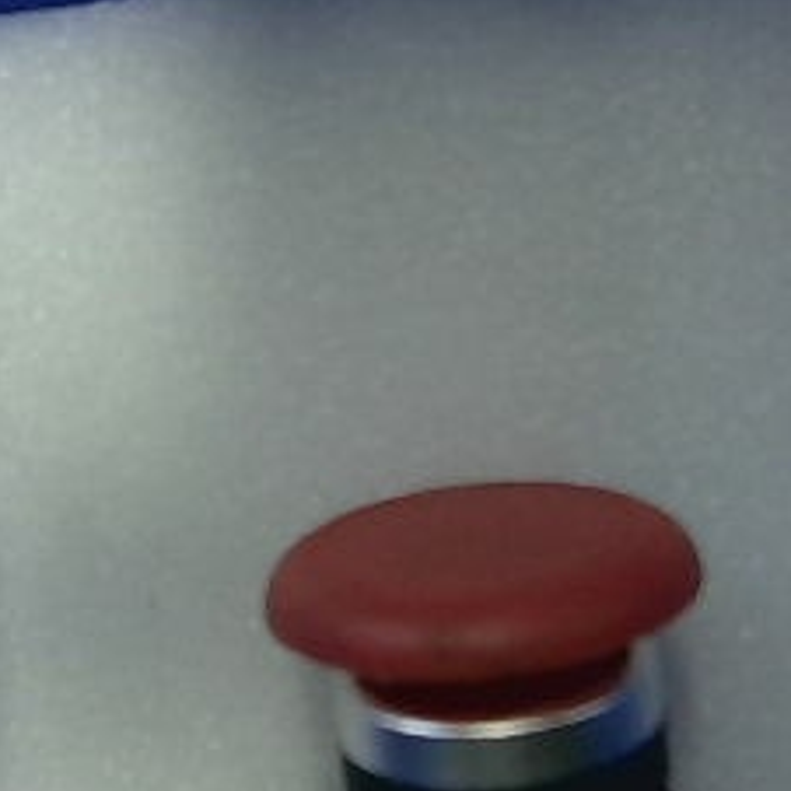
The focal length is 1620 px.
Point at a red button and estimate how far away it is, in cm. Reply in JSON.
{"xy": [498, 596], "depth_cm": 13.3}
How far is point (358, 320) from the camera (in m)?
0.16
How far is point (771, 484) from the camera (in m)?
0.16
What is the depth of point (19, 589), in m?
0.17
